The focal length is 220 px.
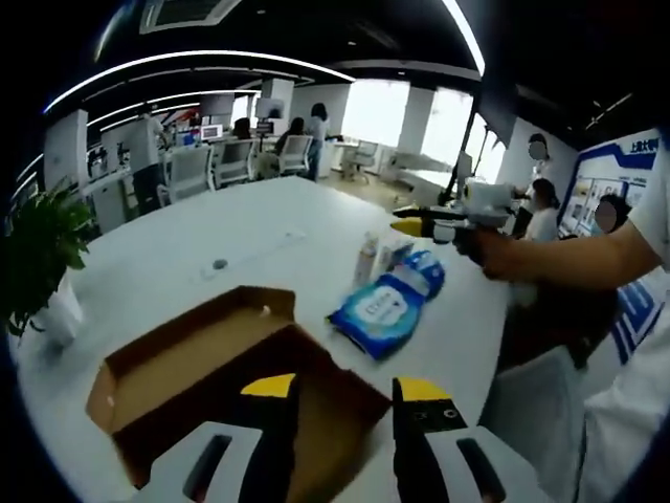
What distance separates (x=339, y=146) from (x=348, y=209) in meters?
3.921

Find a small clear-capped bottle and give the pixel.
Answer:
(367, 257)

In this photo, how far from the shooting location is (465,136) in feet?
2.511

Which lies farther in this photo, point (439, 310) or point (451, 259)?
point (451, 259)

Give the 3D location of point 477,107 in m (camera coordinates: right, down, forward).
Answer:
(0.459, -0.586, 0.500)

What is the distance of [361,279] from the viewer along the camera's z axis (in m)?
0.462

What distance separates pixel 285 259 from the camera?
519 mm

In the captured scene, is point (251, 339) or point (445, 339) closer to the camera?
point (251, 339)

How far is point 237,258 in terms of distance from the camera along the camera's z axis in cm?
49.1

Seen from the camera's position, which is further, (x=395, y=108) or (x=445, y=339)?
(x=395, y=108)

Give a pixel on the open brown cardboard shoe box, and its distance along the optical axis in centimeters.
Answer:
(210,366), 19.9 centimeters

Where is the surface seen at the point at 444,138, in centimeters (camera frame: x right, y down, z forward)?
(194.1, -270.0, 346.2)

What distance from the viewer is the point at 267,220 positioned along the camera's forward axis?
0.671 metres

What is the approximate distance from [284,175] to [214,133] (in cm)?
126.8

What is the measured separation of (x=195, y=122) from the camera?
396.5 centimetres

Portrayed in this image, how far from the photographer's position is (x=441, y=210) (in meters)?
0.355

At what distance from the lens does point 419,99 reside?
3.283 meters

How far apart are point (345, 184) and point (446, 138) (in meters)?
2.267

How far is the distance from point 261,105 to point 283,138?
0.930 meters
